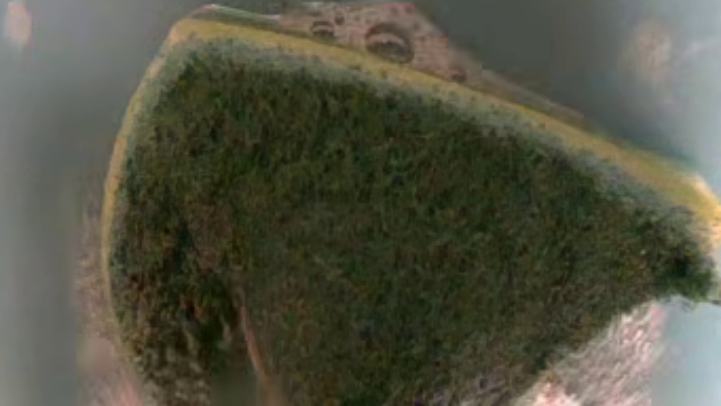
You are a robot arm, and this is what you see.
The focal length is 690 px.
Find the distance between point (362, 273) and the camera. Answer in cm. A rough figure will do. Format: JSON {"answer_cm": 9}
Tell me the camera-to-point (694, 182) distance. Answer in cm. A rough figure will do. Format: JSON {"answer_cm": 10}
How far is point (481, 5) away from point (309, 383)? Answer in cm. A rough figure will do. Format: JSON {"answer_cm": 6}
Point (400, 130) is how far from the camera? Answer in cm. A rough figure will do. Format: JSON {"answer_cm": 9}
